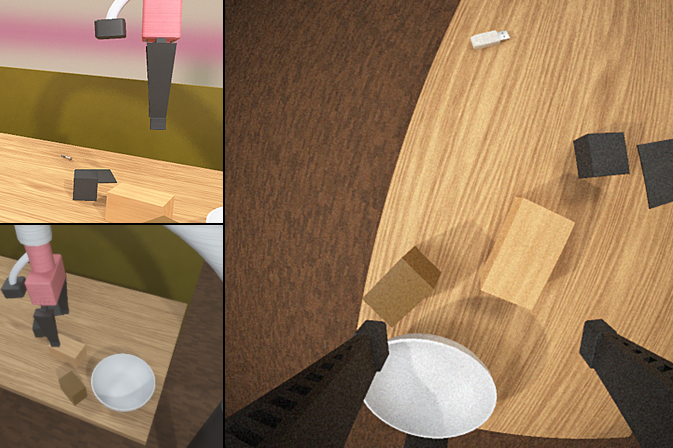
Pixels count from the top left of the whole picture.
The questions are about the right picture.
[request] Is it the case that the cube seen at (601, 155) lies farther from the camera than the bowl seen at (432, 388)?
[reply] no
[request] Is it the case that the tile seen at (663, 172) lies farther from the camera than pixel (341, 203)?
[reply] no
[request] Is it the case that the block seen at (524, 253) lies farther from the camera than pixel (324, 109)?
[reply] no
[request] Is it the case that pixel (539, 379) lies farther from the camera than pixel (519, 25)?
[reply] yes
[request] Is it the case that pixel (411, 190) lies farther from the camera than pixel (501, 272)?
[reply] yes
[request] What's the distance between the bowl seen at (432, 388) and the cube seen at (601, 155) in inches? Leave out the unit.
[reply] 13.4
